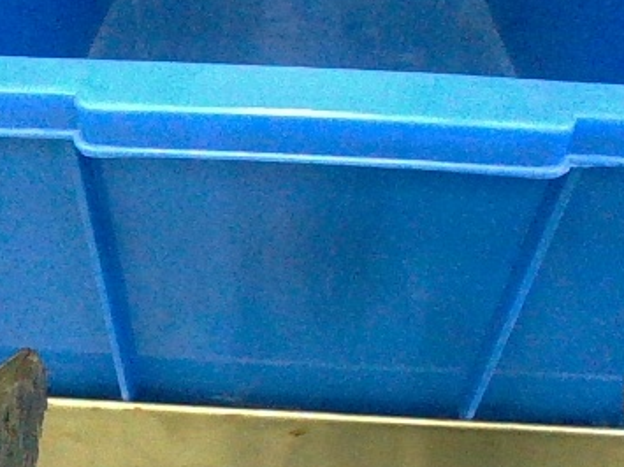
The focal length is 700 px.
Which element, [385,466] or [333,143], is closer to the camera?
[333,143]

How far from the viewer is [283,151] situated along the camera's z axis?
16.7cm

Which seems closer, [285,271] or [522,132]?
[522,132]

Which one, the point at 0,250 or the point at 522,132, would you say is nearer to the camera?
the point at 522,132

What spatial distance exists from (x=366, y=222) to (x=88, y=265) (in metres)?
0.089

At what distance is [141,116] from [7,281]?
101mm

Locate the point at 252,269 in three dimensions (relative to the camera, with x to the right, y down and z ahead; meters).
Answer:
(-0.019, 0.011, 0.218)

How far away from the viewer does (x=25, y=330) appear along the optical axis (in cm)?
24.6

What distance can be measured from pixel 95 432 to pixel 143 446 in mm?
20

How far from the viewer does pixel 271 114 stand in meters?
0.160

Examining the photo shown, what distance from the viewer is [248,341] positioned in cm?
24.8

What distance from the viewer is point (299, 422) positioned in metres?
0.262

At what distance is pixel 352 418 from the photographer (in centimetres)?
26.1

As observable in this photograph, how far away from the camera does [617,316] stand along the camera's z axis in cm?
23.5

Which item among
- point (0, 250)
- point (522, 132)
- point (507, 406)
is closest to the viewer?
point (522, 132)

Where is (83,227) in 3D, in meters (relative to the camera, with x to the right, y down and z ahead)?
(-0.067, -0.002, 0.202)

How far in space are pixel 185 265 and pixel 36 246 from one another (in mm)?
47

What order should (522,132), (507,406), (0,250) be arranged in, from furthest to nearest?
(507,406), (0,250), (522,132)

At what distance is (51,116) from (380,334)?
0.132m

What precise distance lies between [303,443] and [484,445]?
6.8 cm

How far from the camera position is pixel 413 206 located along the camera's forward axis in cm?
19.5

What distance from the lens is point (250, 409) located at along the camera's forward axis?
10.26 inches

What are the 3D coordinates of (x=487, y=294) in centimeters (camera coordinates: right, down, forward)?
(5.5, 1.9, 22.5)
